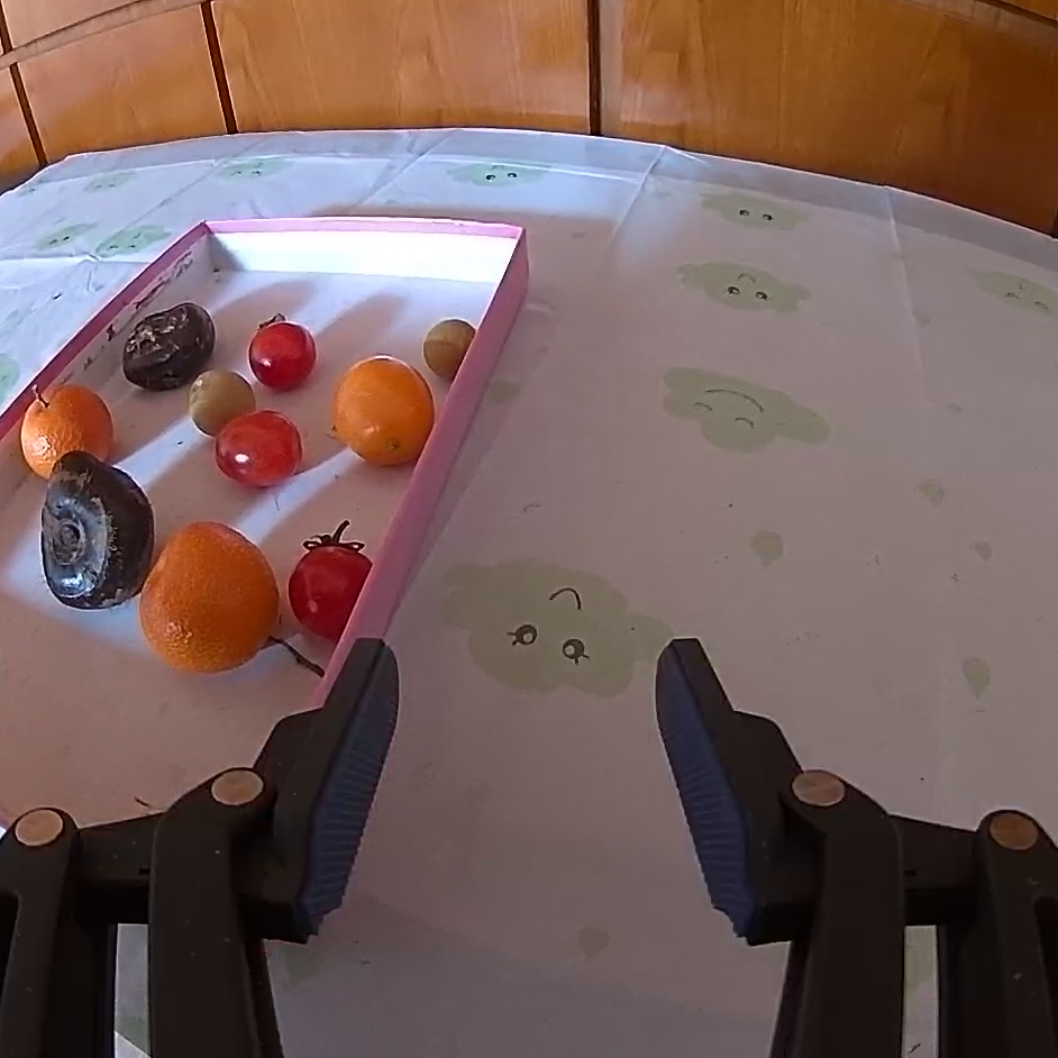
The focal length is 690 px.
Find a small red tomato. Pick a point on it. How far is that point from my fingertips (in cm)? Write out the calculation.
Where the fingertips would meet: pixel (531, 660), depth ≈ 12.9 cm
Small red tomato: pixel (330, 576), depth ≈ 18.3 cm
Ahead = object depth − fingertip depth = 18.3 − 12.9 = 5.4 cm
Right of the fingertips ≈ -5.5 cm
Down from the fingertips ≈ -0.7 cm
Total distance = √(ahead² + right² + down²) = √(5.4² + (-5.5)² + (-0.7)²) = 7.7 cm
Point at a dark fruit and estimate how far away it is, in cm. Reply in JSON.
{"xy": [93, 510], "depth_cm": 18.4}
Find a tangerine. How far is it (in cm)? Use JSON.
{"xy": [63, 423], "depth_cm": 21.9}
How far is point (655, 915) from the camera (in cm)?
13.8
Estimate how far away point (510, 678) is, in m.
0.188
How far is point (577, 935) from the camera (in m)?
0.136
